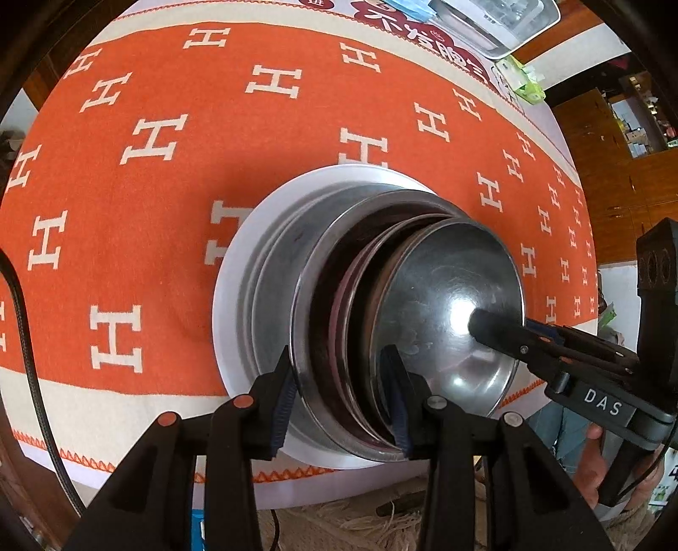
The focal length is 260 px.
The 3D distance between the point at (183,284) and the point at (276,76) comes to 20 cm.
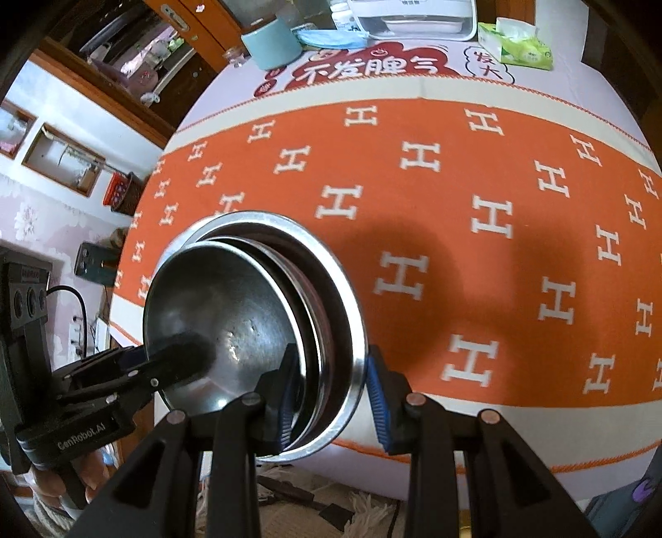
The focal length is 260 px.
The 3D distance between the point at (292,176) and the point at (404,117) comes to 17 cm.
